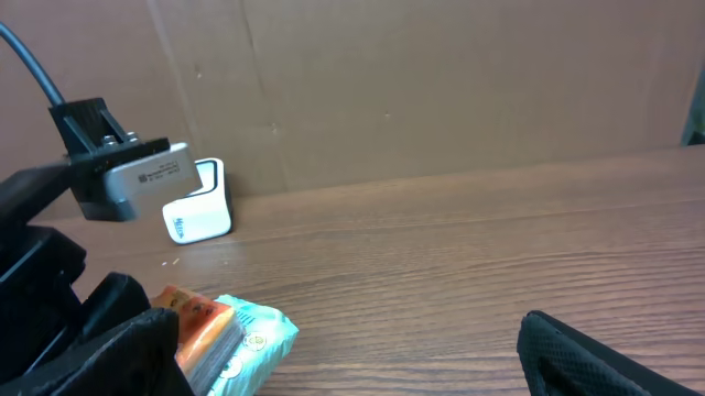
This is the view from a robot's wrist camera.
Would the hand remain short of the packets seen at (188, 314) following a 40 mm forward move along its axis? Yes.
For this frame, decide whether the end effector is aligned with the packets seen at (188, 314) to within 50 mm. No.
